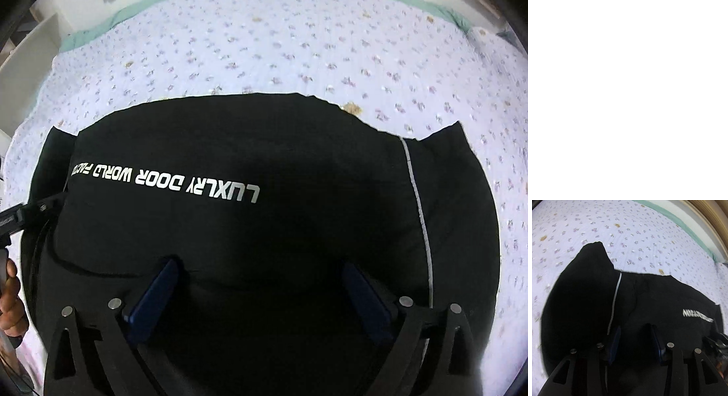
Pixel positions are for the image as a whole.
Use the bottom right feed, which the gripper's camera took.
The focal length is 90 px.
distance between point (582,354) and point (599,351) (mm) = 17
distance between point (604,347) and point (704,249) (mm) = 862
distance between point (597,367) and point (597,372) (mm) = 4
